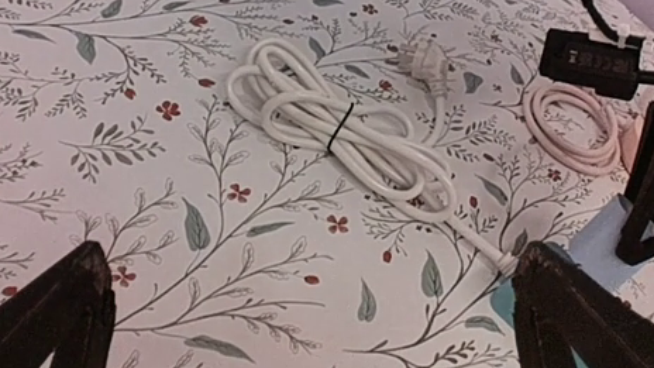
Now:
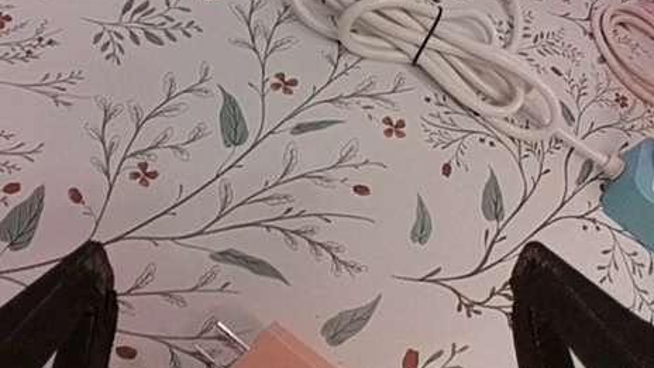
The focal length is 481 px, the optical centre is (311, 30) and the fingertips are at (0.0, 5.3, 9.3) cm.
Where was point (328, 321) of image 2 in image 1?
out of view
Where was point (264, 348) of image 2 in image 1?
out of view
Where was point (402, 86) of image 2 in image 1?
[343, 188]
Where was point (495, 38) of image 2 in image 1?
[413, 132]
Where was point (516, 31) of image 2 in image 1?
[437, 125]
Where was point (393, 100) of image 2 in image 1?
[336, 201]
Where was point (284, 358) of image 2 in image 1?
out of view
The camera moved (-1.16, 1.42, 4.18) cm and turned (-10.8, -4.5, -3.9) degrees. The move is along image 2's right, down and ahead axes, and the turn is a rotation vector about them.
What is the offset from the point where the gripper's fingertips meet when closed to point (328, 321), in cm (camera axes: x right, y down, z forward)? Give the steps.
Match in image 1: out of view, so can't triangulate
Estimated depth ≈ 17.6 cm
Right of the camera ≈ 0.7 cm
Down from the camera ≈ 12.2 cm
From the fingertips = (right, down, depth) - fingertips = (0.7, 12.2, 17.6) - (0.0, 5.3, 9.3) = (0.7, 6.9, 8.3) cm
Between the fingers? no
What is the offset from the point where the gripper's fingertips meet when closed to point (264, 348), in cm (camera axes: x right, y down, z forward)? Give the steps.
Match in image 1: out of view, so can't triangulate
Estimated depth ≈ 14.2 cm
Right of the camera ≈ -1.6 cm
Down from the camera ≈ 11.1 cm
From the fingertips = (right, down, depth) - fingertips = (-1.6, 11.1, 14.2) - (0.0, 5.3, 9.3) = (-1.6, 5.8, 4.9) cm
Between the fingers? no
